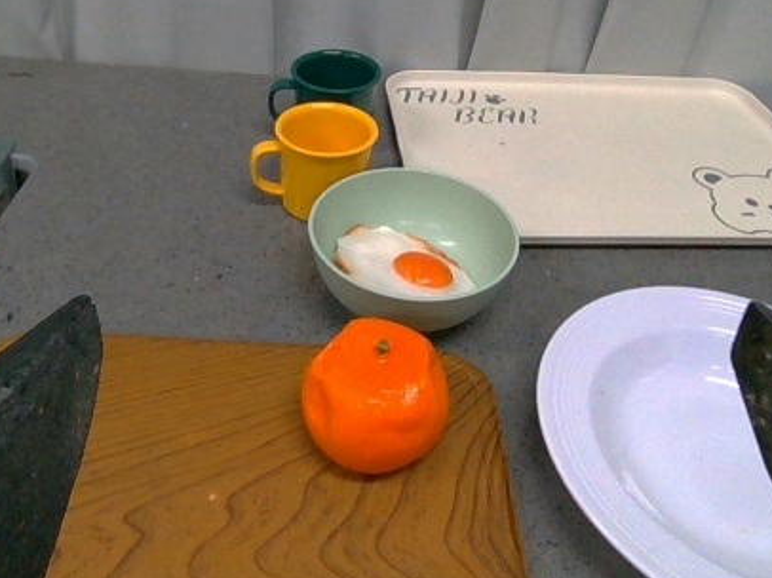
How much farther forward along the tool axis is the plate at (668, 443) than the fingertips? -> 0.209 m ahead.
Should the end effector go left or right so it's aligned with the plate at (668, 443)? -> I'm going with right.
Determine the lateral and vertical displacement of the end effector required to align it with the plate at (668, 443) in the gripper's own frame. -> Move the gripper 0.170 m to the right and 0.263 m down.
